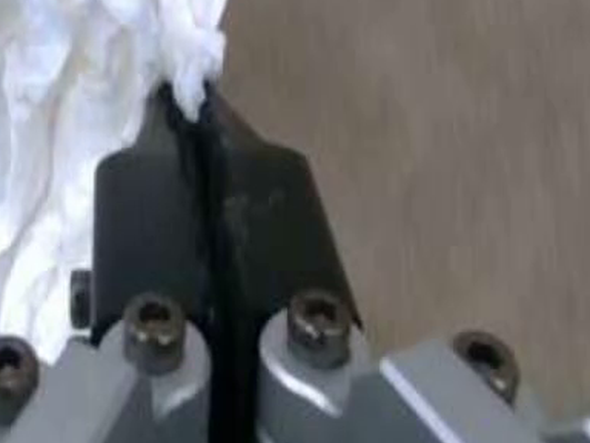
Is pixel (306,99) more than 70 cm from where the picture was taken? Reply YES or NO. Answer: NO
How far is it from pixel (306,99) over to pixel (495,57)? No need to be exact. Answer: About 10 cm.
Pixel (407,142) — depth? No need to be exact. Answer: The depth is 43 cm.
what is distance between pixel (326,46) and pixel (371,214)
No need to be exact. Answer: Roughly 8 cm.
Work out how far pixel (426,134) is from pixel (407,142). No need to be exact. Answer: roughly 1 cm
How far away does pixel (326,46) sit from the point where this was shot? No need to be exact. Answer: 43 cm or so.
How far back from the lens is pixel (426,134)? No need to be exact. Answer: Pixel (426,134) sits about 43 cm away.
